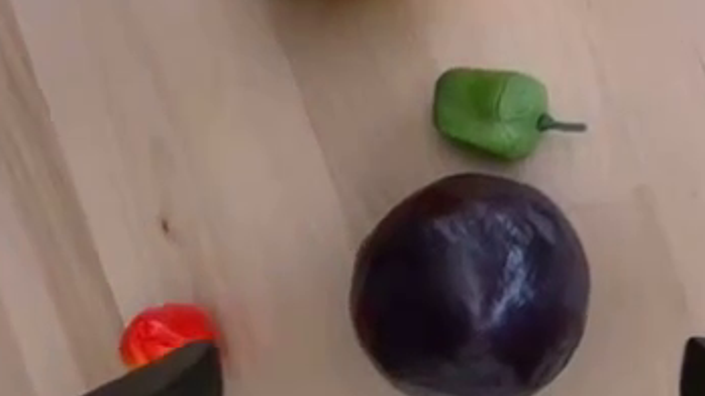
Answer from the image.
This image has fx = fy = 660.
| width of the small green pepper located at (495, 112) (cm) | 2.5 |
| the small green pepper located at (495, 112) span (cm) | 4.2 |
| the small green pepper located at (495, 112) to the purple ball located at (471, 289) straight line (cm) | 5.9 |
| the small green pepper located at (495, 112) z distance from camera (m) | 0.191 |
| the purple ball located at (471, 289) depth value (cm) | 16.3 |
